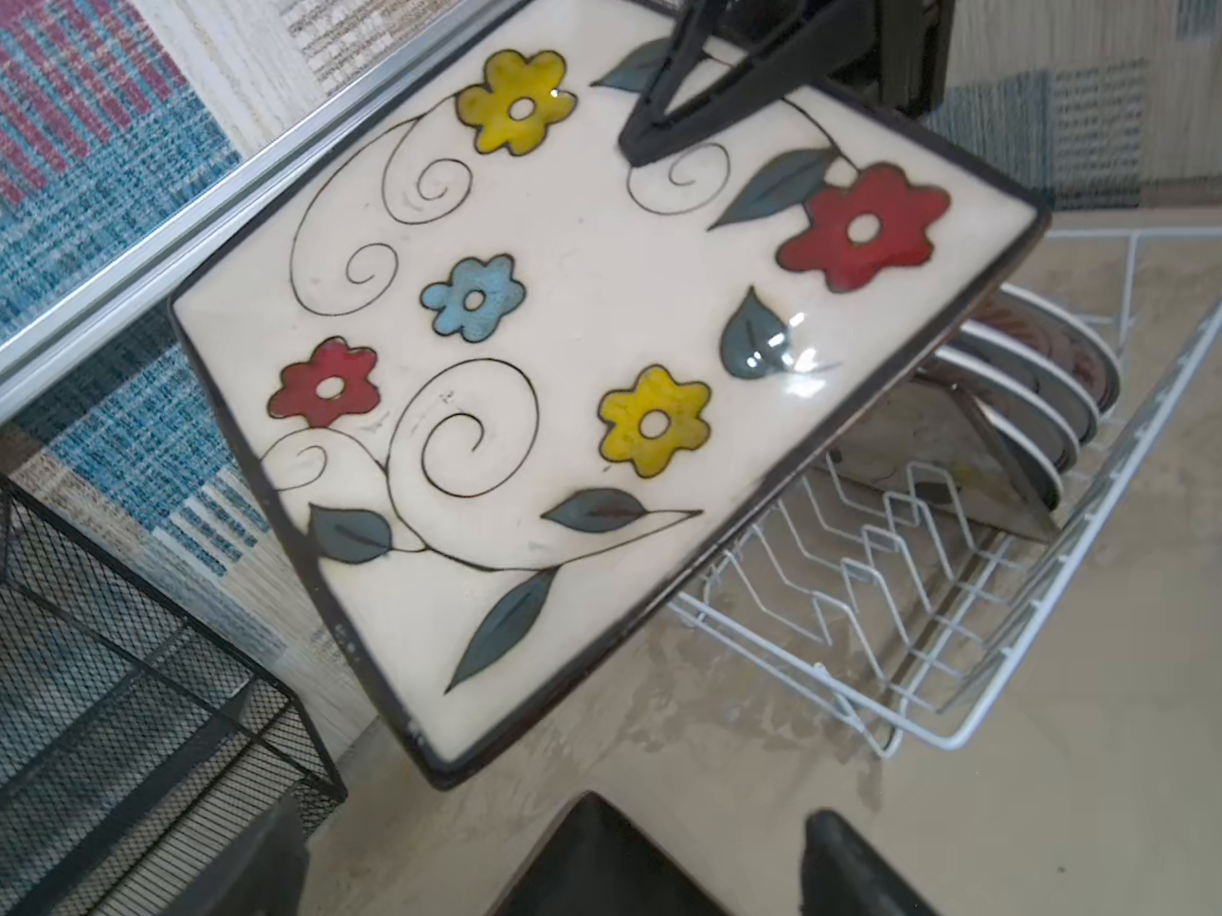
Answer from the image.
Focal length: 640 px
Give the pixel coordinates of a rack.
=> (906,605)
